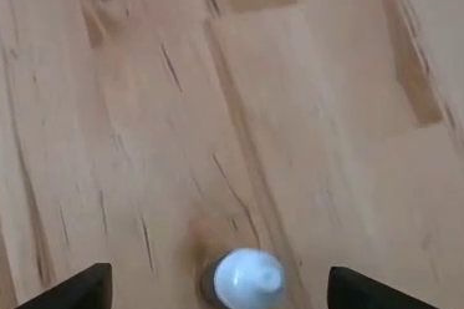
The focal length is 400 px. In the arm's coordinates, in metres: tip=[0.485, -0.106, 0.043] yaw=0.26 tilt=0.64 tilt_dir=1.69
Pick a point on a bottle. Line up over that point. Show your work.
Bottle: at (243, 280)
Where the gripper would land: (229, 286)
Offset right in the picture ~ 0.001 m
Offset up in the picture ~ 0.001 m
Picture right, in the arm's axes = (cos(yaw), sin(yaw)) = (cos(0.26), sin(0.26)) = (0.966, 0.257)
Picture up, in the arm's axes = (-sin(yaw), cos(yaw)) = (-0.257, 0.966)
Move = offset right * picture right + offset up * picture up = 0.001 * (0.966, 0.257) + 0.001 * (-0.257, 0.966) = (0.001, 0.001) m
Goal = tip + move = (0.485, -0.106) + (0.001, 0.001) = (0.486, -0.105) m
Distance to move = sqrt(0.001**2 + 0.001**2) = 0.001 m
Lined up before the move (within 0.02 m)? 0.001 < 0.02, so yes
